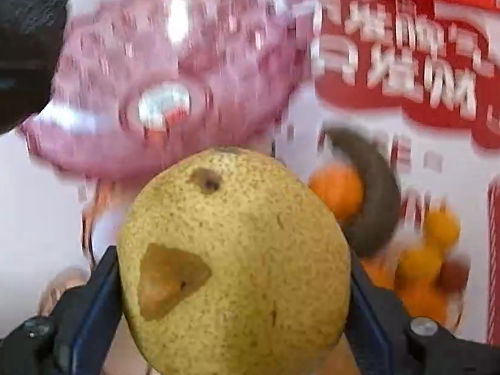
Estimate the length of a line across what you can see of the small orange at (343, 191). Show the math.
True size ≈ 4.3 cm
Endpoints: (322, 167), (359, 209)
Size in the image = √((359 − 322)² + (209 − 167)²) = 56 px
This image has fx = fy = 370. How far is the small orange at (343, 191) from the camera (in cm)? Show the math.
Distance = focal length × true size ÷ size in the image = 370 × 4.3 ÷ 56 = 28.4 cm
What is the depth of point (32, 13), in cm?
12.3
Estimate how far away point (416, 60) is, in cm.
40.2
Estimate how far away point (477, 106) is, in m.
0.354
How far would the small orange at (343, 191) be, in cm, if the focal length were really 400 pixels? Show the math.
Distance = focal length × true size ÷ size in the image = 400 × 4.3 ÷ 56 = 30.7 cm
